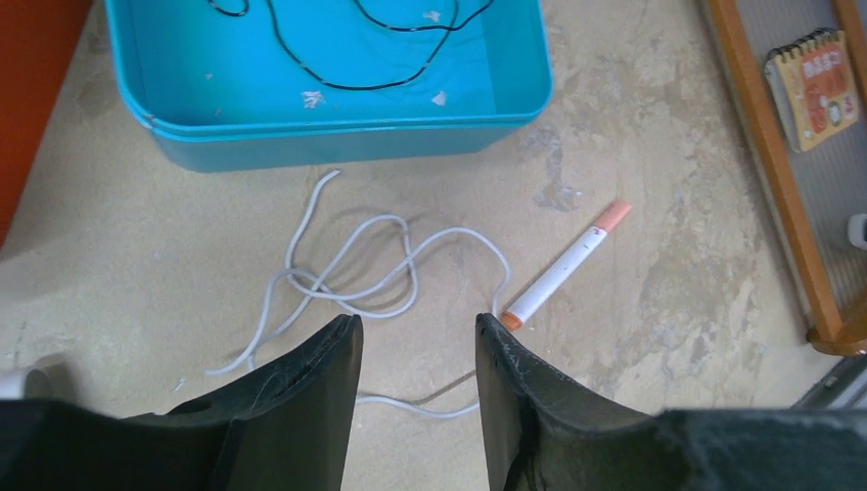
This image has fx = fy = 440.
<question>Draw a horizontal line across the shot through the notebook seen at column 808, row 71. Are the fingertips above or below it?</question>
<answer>below</answer>
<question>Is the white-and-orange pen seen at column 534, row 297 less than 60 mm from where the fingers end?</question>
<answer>no</answer>
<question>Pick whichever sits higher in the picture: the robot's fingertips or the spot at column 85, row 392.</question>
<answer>the robot's fingertips</answer>
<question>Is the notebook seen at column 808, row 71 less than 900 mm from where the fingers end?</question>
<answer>yes</answer>
